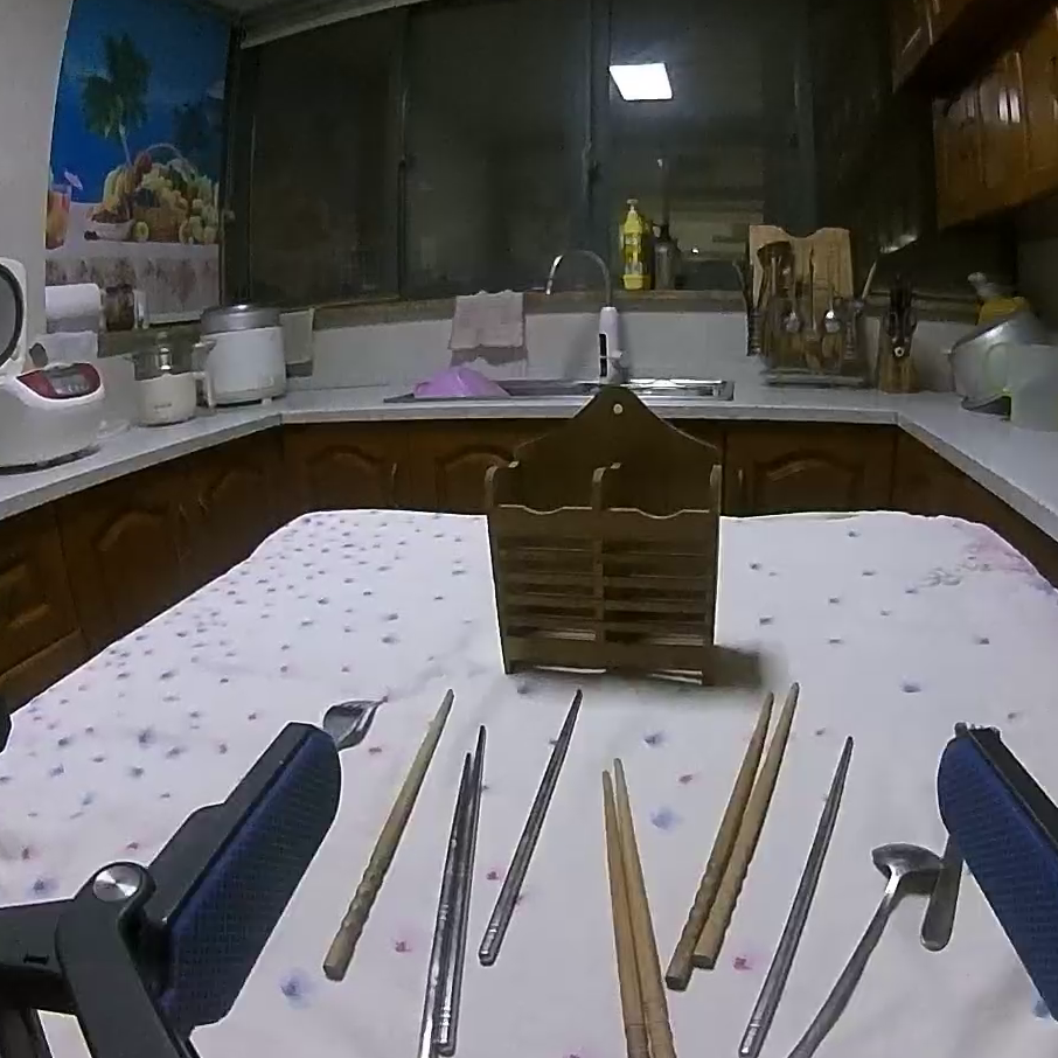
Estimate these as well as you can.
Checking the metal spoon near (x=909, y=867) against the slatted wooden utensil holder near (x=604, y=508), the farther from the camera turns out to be the slatted wooden utensil holder.
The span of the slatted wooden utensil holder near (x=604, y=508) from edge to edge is 14 centimeters.
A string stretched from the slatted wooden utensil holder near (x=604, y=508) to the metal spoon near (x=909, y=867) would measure 27 centimeters.
